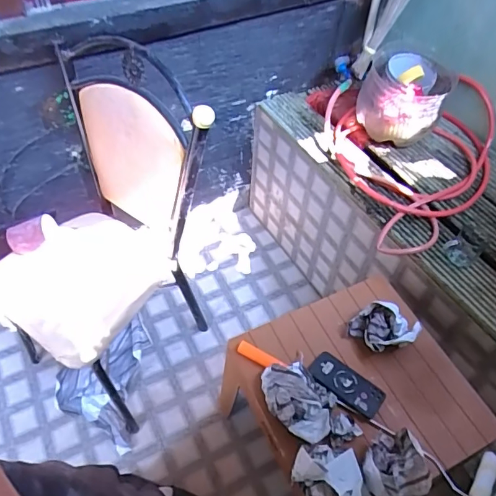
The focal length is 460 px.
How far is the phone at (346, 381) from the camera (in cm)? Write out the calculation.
Edges: (312, 361), (379, 408)
True size across the view ≈ 18.3 cm
Size in the image = √((379 − 312)² + (408 − 361)²) = 82 px
Distance from the camera = focal length × true size / size in the image = 460 × 18.3 / 82 = 102.7 cm
